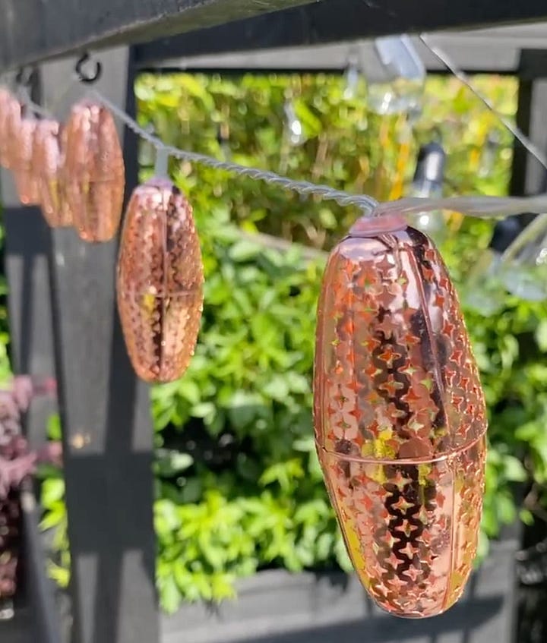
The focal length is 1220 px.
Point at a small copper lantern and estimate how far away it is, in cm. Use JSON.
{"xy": [399, 417], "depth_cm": 26.5}
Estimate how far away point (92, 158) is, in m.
0.39
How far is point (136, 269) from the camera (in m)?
0.35
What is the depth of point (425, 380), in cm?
26.5
